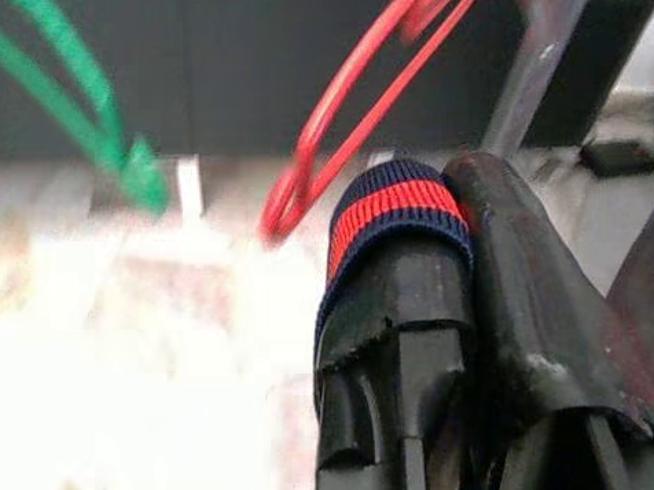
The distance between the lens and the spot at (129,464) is 81.3 cm.
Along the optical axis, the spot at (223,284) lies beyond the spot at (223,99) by 14.6 cm.
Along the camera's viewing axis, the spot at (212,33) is 78.4 cm out.
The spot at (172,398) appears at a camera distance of 87.7 cm.
